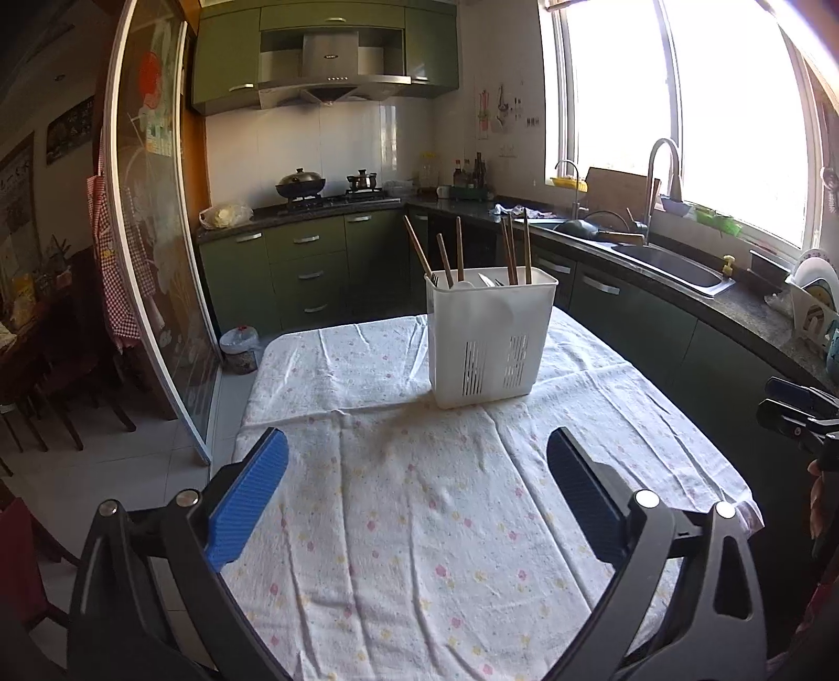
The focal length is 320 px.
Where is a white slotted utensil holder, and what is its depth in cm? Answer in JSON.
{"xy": [487, 334], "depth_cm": 34.3}
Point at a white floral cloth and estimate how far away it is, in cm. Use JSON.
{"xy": [418, 542], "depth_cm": 24.1}
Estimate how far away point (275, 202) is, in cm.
197.4
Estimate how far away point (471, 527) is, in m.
0.251
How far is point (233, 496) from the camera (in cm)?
7.0
